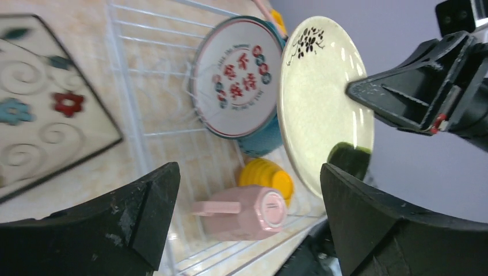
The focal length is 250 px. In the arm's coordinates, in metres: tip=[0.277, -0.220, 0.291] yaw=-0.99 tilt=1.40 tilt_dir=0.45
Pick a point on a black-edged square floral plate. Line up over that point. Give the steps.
Black-edged square floral plate: pixel (60, 129)
Going straight down, the gripper lands at: (130, 225)
Error right in the picture ≈ -0.116 m
Error up in the picture ≈ 0.105 m
Picture right, in the arm's axes = (cos(yaw), sin(yaw)) = (cos(-0.99), sin(-0.99)) = (0.549, -0.836)
Picture up, in the arm's axes = (-sin(yaw), cos(yaw)) = (0.836, 0.549)
Move = error right * picture right + error up * picture up = -0.116 * (0.549, -0.836) + 0.105 * (0.836, 0.549) = (0.024, 0.155) m
Target = tip + move = (0.277, -0.220) + (0.024, 0.155) = (0.301, -0.065) m
Distance to move = sqrt(0.024^2 + 0.155^2) = 0.157 m
Lined up before moving (within 0.02 m)? 0.157 >= 0.02, so no
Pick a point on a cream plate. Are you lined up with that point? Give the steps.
Cream plate: pixel (324, 120)
Going straight down, the gripper lands at: (130, 225)
Error right in the picture ≈ 0.082 m
Error up in the picture ≈ 0.065 m
Picture right, in the arm's axes = (cos(yaw), sin(yaw)) = (cos(-0.99), sin(-0.99)) = (0.549, -0.836)
Picture up, in the arm's axes = (-sin(yaw), cos(yaw)) = (0.836, 0.549)
Move = error right * picture right + error up * picture up = 0.082 * (0.549, -0.836) + 0.065 * (0.836, 0.549) = (0.099, -0.033) m
Target = tip + move = (0.277, -0.220) + (0.099, -0.033) = (0.376, -0.253) m
Distance to move = sqrt(0.099^2 + (-0.033)^2) = 0.104 m
Lined up (within 0.02 m)? 0.104 >= 0.02, so no
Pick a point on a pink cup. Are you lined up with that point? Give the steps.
Pink cup: pixel (243, 212)
Going straight down, the gripper lands at: (130, 225)
Error right in the picture ≈ 0.108 m
Error up in the picture ≈ 0.013 m
Picture right, in the arm's axes = (cos(yaw), sin(yaw)) = (cos(-0.99), sin(-0.99)) = (0.549, -0.836)
Picture up, in the arm's axes = (-sin(yaw), cos(yaw)) = (0.836, 0.549)
Move = error right * picture right + error up * picture up = 0.108 * (0.549, -0.836) + 0.013 * (0.836, 0.549) = (0.070, -0.083) m
Target = tip + move = (0.277, -0.220) + (0.070, -0.083) = (0.347, -0.303) m
Distance to move = sqrt(0.070^2 + (-0.083)^2) = 0.109 m
Lined up (within 0.02 m)? 0.109 >= 0.02, so no
